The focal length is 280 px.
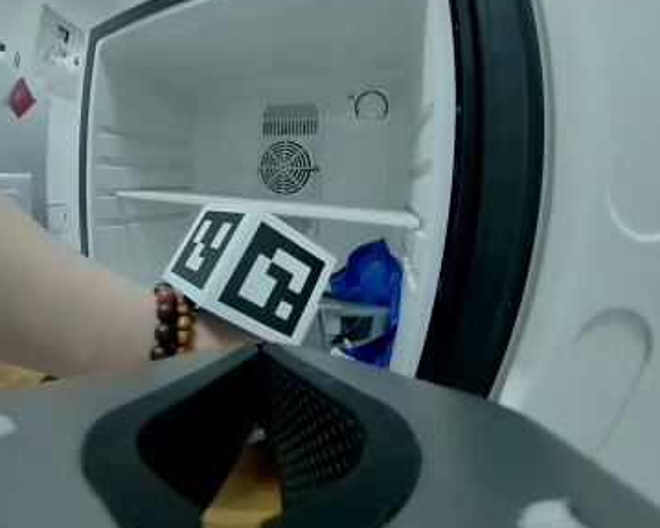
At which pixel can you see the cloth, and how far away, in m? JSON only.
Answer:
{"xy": [370, 282], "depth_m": 0.293}

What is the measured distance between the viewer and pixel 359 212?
242 mm

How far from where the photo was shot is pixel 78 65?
1.200 meters

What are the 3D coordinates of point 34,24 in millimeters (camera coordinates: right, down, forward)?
(-1804, -1450, 690)

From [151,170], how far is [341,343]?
346mm

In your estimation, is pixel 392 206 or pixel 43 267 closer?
pixel 43 267

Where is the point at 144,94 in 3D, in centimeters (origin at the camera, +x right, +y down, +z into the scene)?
(-25.2, -23.1, 28.1)

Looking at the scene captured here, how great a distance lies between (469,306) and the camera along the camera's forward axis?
0.463 ft

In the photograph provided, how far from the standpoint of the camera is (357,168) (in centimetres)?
37.7

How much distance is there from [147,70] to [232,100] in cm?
14.6

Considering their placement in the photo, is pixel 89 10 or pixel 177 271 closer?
pixel 177 271

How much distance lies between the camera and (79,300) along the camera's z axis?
115 millimetres

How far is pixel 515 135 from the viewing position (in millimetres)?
108

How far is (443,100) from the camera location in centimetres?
16.0

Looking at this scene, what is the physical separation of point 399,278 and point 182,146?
0.381 meters

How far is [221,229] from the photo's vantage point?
15.8 cm

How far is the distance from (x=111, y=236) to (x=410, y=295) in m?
0.357

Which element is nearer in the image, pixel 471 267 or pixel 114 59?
pixel 471 267
